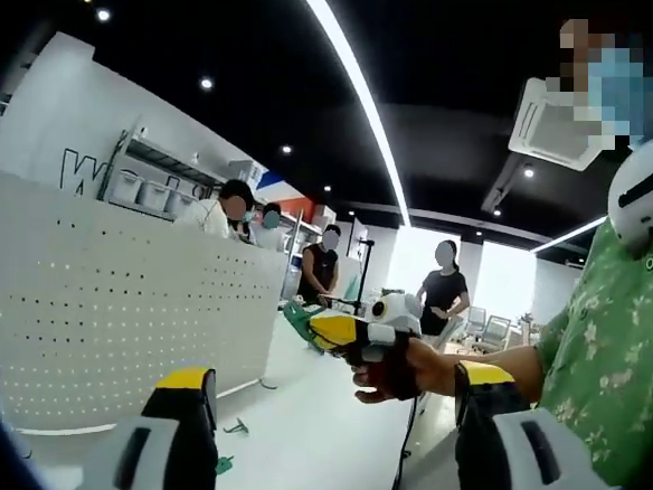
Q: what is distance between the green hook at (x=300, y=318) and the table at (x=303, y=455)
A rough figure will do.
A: About 335 mm.
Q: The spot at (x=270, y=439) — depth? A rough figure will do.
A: About 341 mm.
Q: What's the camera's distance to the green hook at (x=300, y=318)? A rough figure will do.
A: About 222 mm.
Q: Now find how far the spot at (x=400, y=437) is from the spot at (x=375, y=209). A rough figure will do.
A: About 5492 mm.
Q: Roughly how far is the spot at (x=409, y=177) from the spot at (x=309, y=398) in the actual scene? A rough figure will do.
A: About 3988 mm.
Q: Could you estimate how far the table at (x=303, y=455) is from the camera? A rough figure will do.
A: About 311 mm.
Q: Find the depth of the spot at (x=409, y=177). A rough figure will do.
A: About 3866 mm.
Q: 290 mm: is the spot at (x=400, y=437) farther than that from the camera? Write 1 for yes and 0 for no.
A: 1
